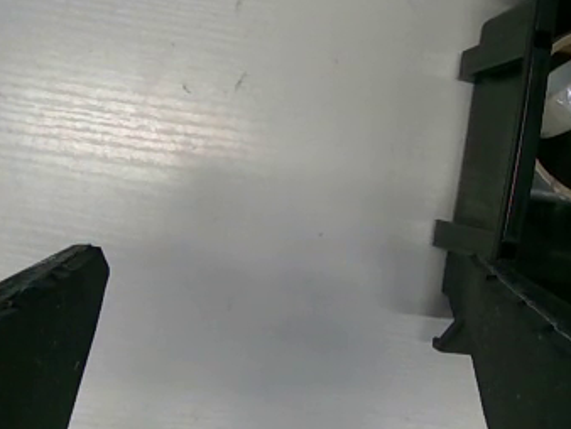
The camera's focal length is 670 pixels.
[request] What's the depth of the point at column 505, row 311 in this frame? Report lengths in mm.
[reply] 118 mm
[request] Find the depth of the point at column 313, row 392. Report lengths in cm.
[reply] 34.6 cm
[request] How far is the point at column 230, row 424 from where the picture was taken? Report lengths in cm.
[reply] 34.1 cm
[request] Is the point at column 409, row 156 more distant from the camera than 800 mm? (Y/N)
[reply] N
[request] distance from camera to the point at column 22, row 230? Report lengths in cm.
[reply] 32.2 cm
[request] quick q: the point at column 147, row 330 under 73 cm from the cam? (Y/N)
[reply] Y
